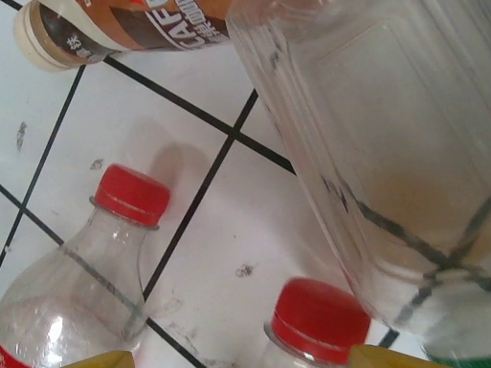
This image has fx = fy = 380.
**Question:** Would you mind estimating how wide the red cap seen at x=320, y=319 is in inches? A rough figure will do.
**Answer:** Probably around 1 inch.

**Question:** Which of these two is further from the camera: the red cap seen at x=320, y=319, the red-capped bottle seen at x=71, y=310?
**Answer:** It would be the red-capped bottle.

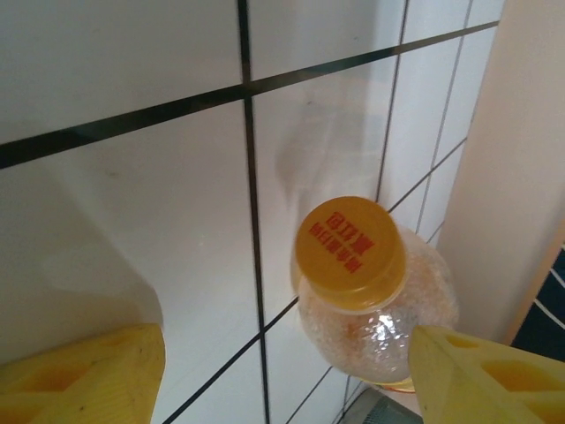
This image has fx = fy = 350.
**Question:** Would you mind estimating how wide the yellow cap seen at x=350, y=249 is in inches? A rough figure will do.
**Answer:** Probably around 1 inch.

